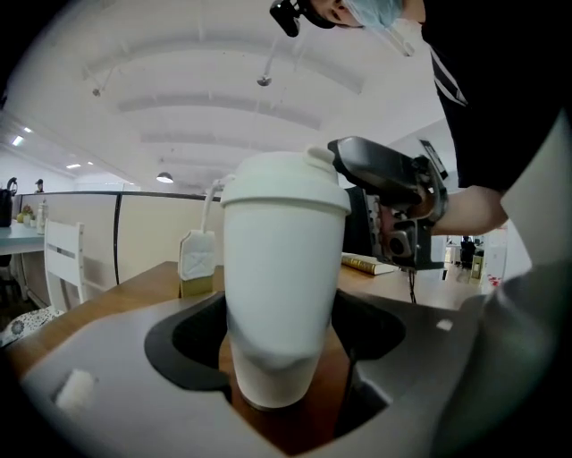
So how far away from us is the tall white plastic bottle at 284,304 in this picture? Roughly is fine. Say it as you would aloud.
two inches
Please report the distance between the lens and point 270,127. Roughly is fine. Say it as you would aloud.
one hundred twenty-one inches
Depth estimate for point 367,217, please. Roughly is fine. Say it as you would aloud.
six inches
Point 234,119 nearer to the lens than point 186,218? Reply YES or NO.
NO
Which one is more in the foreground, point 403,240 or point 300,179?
point 300,179
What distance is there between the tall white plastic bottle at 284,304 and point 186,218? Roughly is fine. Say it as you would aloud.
twenty-three inches
